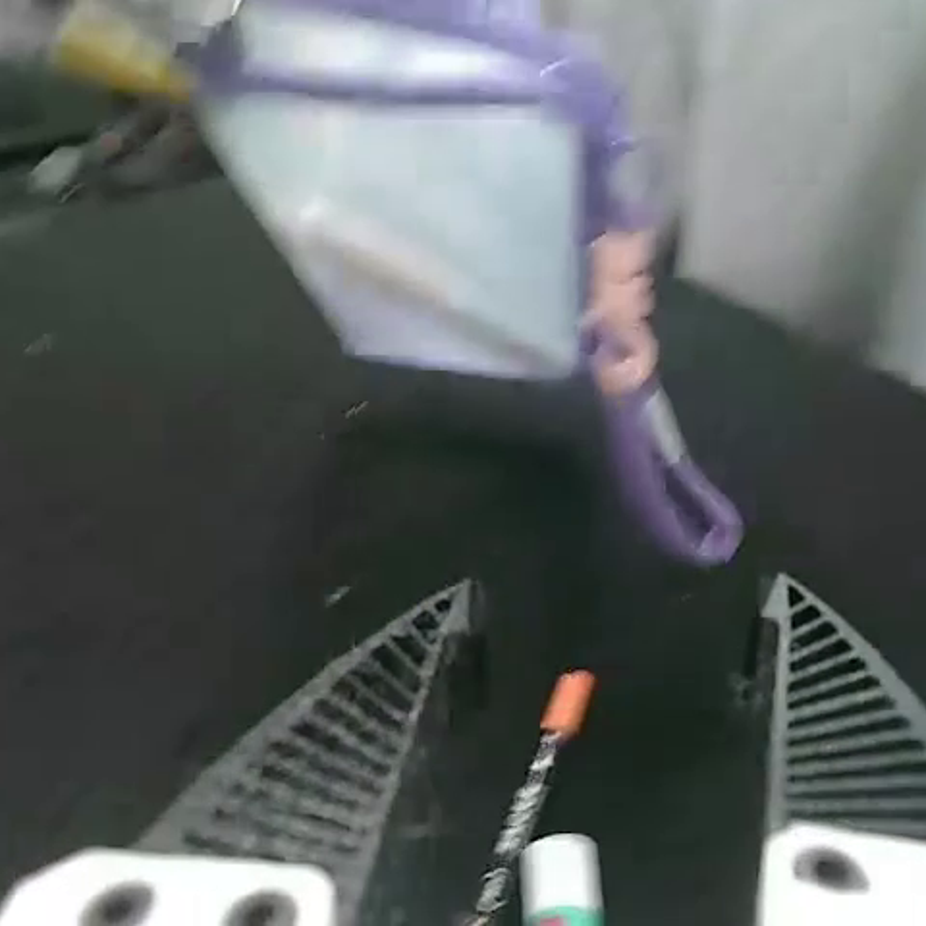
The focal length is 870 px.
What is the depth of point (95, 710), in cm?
30.3
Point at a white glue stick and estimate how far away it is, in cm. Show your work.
Pixel: (560, 872)
Opposite edges: (521, 879), (599, 879)
Apparent size = 599 - 521 = 78 px
Real size ≈ 2.3 cm
Distance from the camera = focal length × real size / apparent size = 870 × 2.3 / 78 = 25.7 cm
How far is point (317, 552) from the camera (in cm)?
34.9
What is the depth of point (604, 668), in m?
0.320
